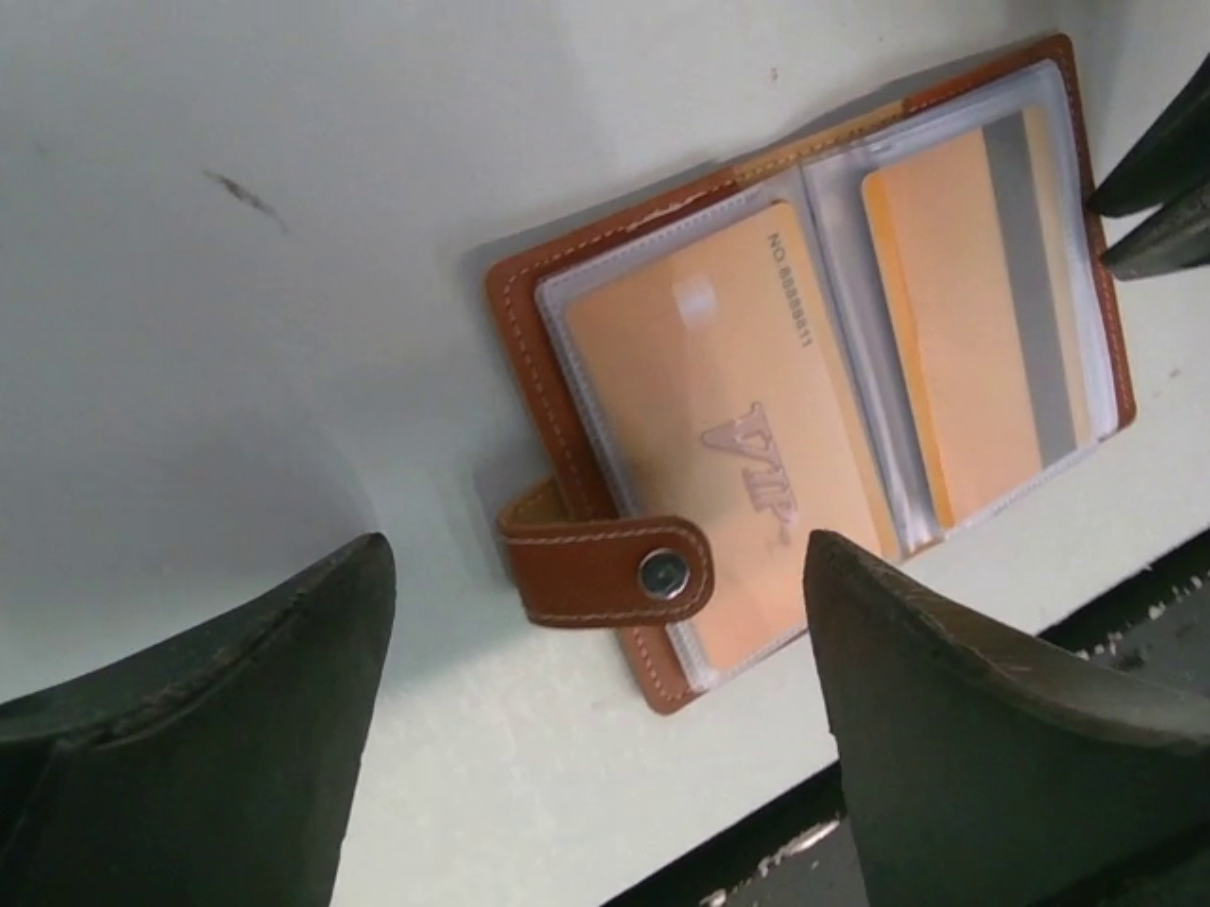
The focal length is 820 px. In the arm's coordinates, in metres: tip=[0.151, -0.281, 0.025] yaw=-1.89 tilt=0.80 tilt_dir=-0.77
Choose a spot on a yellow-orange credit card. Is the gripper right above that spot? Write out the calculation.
Yellow-orange credit card: pixel (704, 335)
Where the gripper would land: (590, 548)
Error right in the image ≈ 0.027 m
Error up in the image ≈ 0.039 m
Image right, in the arm's axes = (cos(yaw), sin(yaw)) = (cos(-1.89), sin(-1.89)) = (-0.314, -0.949)
Image up, in the arm's axes = (-sin(yaw), cos(yaw)) = (0.949, -0.314)
Move = error right * image right + error up * image up = 0.027 * (-0.314, -0.949) + 0.039 * (0.949, -0.314) = (0.029, -0.038) m
Target = tip + move = (0.151, -0.281) + (0.029, -0.038) = (0.180, -0.319) m
Distance to move = sqrt(0.029^2 + (-0.038)^2) = 0.048 m
Lined up (within 0.02 m)? 0.048 >= 0.02, so no
